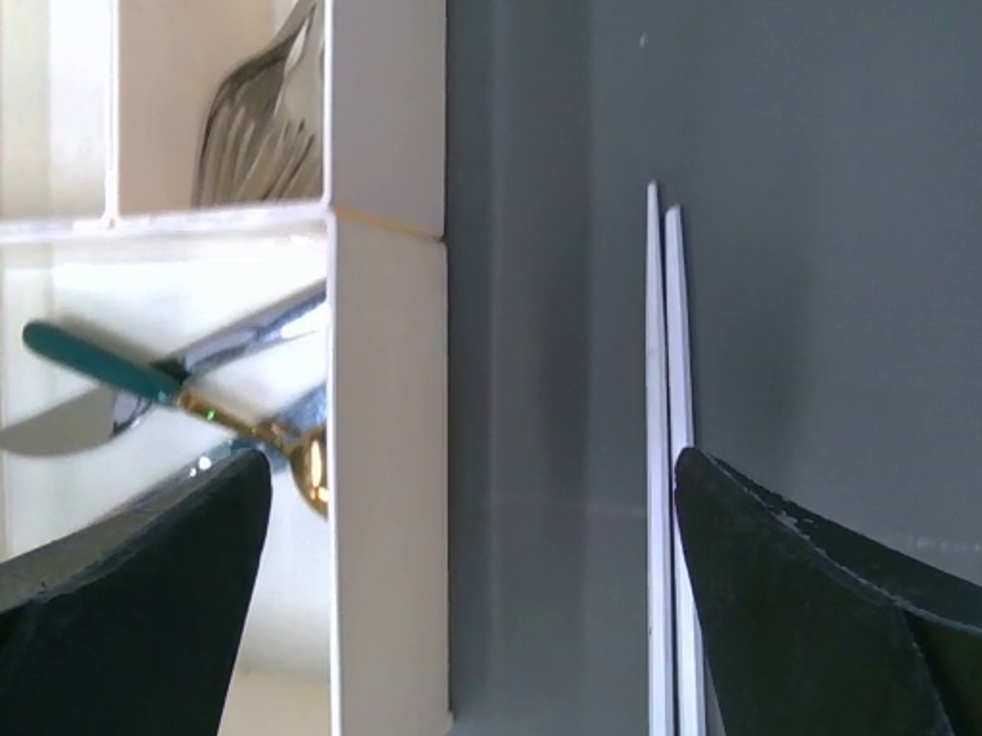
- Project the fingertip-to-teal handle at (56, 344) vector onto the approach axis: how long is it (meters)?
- About 0.116 m
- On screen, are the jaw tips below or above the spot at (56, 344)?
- Below
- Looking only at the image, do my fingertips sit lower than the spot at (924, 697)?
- No
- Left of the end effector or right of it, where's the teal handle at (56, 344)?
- Left
